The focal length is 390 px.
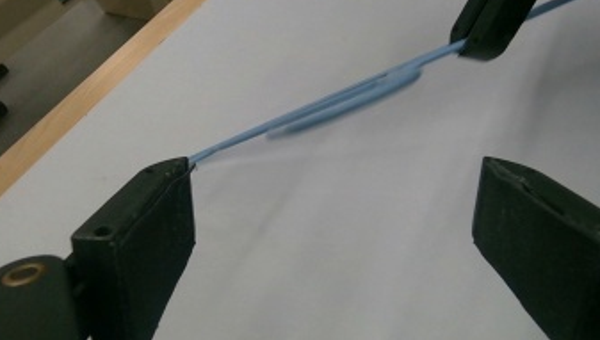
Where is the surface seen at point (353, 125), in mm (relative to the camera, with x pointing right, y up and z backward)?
(43, 36, -316)

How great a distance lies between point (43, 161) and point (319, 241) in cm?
30.3

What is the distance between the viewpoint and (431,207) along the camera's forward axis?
26.0 centimetres

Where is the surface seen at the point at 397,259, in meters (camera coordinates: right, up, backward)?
(0.061, -0.056, -0.245)

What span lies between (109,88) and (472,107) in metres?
0.40

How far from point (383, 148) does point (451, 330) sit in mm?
133

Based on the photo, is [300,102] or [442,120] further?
[300,102]

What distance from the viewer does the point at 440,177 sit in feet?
0.89

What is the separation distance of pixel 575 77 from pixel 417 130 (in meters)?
0.12

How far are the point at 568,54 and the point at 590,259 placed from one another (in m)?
0.31

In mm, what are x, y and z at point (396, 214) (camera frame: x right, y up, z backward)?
(65, -30, -262)

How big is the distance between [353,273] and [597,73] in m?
0.24

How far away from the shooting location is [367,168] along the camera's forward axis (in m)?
0.29

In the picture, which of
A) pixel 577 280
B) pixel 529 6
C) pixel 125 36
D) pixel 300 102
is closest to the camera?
pixel 577 280

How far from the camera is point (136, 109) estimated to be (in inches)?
15.60

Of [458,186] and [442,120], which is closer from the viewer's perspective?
[458,186]

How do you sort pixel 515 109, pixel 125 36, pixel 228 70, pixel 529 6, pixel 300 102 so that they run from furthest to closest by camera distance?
pixel 125 36 > pixel 228 70 > pixel 300 102 > pixel 515 109 > pixel 529 6

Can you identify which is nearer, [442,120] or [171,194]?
[171,194]

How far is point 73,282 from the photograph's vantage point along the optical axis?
6.5 centimetres

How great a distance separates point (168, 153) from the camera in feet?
1.14

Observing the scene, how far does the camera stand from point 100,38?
68.43 inches

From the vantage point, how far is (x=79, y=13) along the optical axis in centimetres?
195.1

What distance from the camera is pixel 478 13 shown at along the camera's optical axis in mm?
196
